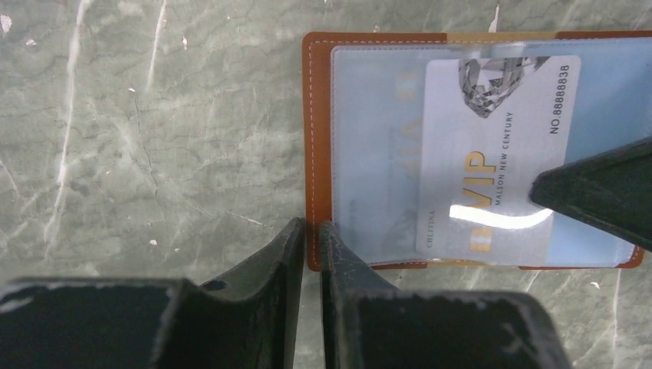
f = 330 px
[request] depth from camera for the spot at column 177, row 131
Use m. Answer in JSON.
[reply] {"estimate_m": 0.141}
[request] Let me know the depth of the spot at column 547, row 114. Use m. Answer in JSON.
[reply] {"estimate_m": 0.130}
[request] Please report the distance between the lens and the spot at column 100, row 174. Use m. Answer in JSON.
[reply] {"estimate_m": 0.144}
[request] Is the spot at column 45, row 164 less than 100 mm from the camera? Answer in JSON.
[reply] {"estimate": false}
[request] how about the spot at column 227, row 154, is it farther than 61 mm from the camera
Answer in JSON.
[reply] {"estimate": true}
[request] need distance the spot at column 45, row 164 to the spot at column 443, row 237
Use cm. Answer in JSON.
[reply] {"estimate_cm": 17.7}
